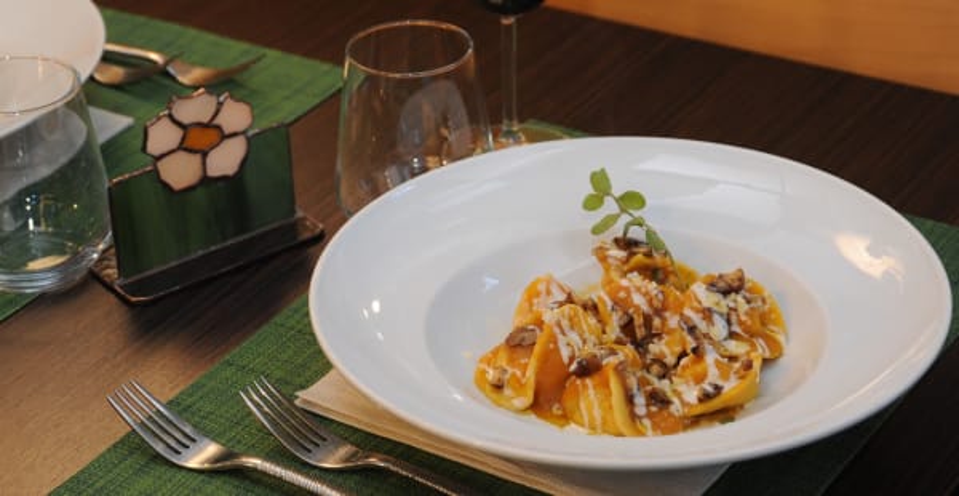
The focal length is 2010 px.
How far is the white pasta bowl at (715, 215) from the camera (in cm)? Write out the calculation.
Edges: (309, 307), (954, 307)
Real size ≈ 34.1 cm
Apparent size = 954 − 309 = 645 px
Distance = focal length × real size ÷ apparent size = 2010 × 34.1 ÷ 645 = 106.3 cm
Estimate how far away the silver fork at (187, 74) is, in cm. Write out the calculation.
Edges: (104, 45), (263, 57)
Real size ≈ 11.0 cm
Apparent size = √((263 − 104)² + (57 − 45)²) = 159 px
Distance = focal length × real size ÷ apparent size = 2010 × 11.0 ÷ 159 = 139.1 cm
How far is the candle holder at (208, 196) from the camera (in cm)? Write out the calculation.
Edges: (93, 267), (295, 193)
Real size ≈ 12.4 cm
Apparent size = √((295 − 93)² + (267 − 193)²) = 215 px
Distance = focal length × real size ÷ apparent size = 2010 × 12.4 ÷ 215 = 115.9 cm
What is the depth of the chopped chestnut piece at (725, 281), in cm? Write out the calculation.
Edges: (706, 287), (746, 277)
Real size ≈ 2.1 cm
Apparent size = √((746 − 706)² + (287 − 277)²) = 41 px
Distance = focal length × real size ÷ apparent size = 2010 × 2.1 ÷ 41 = 103.0 cm
